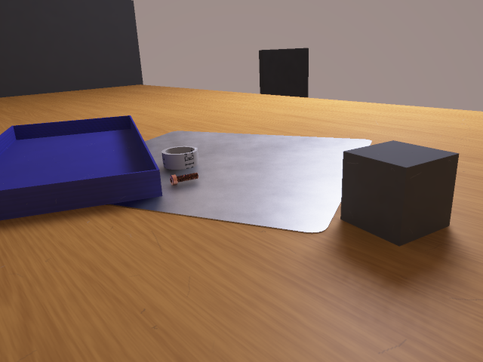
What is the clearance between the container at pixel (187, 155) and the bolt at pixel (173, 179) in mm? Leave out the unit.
39
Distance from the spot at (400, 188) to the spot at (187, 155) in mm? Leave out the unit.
229
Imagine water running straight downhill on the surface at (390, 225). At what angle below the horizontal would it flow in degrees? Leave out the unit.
90
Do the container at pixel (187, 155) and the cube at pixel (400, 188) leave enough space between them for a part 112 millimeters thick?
yes
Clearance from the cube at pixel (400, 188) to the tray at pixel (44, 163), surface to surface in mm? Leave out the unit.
146
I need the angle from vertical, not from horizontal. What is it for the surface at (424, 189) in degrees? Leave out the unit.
0
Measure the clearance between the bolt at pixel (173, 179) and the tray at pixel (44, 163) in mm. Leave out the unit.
11
